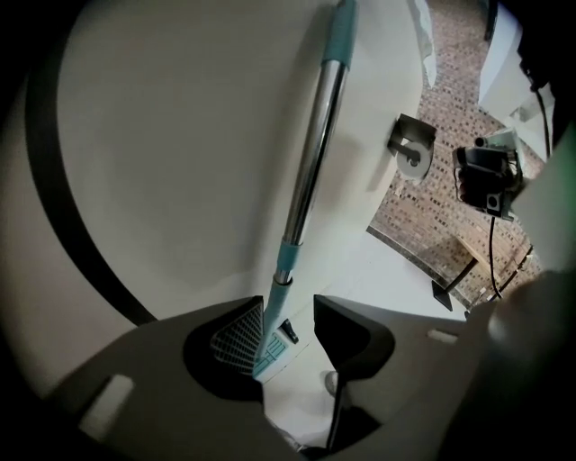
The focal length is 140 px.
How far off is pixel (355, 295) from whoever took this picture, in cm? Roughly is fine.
about 106 cm

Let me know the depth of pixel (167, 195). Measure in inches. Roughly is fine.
about 3 in

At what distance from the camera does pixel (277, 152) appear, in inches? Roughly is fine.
about 4 in

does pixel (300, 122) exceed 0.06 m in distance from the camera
yes

